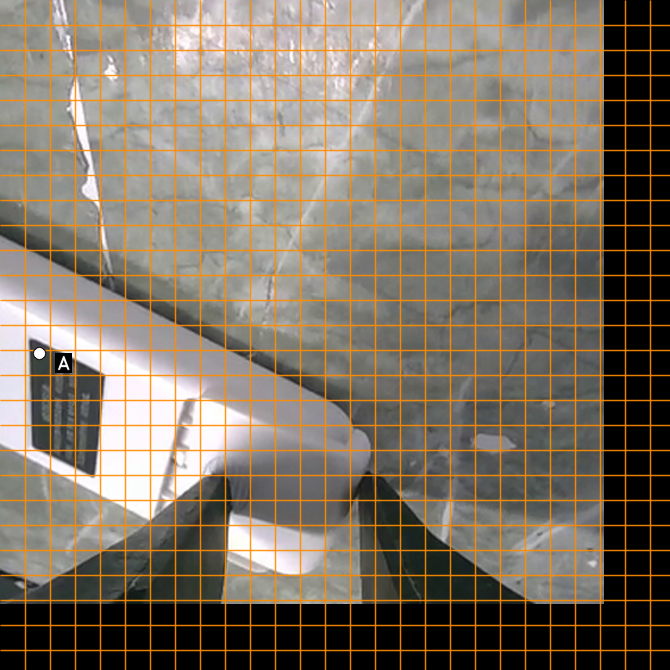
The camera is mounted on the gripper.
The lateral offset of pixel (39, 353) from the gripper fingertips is 5.1 cm to the left.
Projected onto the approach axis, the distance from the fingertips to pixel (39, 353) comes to 1.6 cm.
